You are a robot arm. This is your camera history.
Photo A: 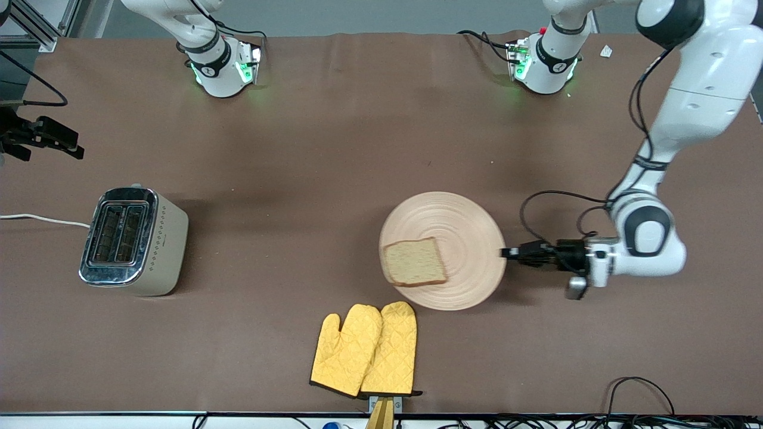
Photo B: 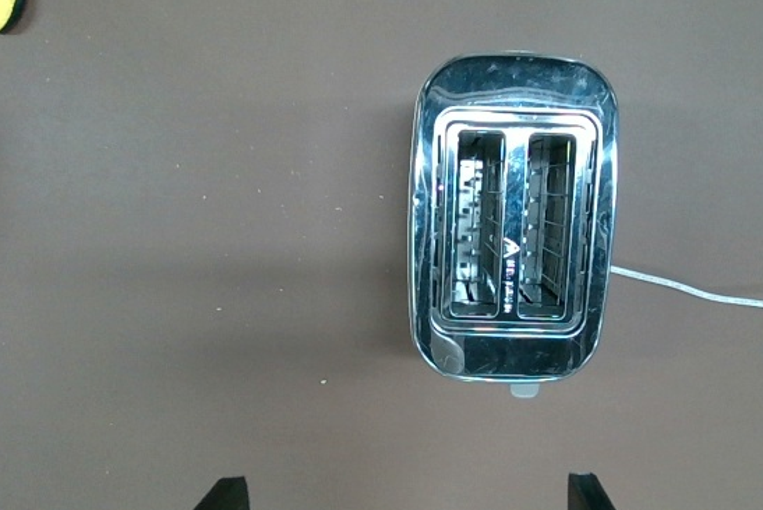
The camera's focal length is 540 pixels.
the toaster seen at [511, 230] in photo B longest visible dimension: 24.7 cm.
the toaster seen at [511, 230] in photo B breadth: 15.5 cm.
